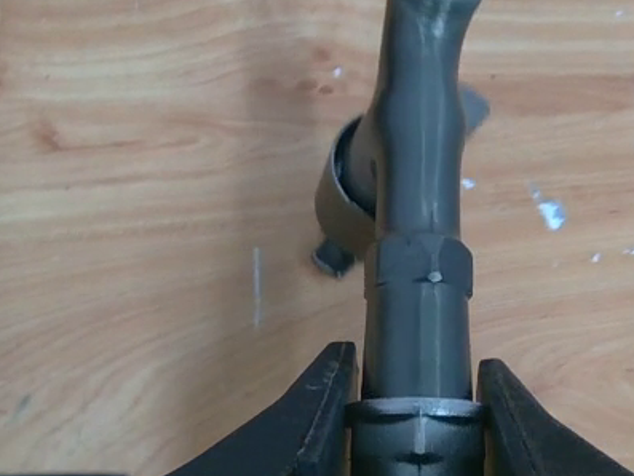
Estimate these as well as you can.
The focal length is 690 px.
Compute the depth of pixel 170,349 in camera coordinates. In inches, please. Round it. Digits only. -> 7
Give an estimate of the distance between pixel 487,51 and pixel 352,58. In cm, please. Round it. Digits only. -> 5
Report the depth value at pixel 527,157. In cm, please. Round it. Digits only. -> 21
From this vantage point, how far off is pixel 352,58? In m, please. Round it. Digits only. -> 0.21
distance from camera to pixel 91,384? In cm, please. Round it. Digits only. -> 18
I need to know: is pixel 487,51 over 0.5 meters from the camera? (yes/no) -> no
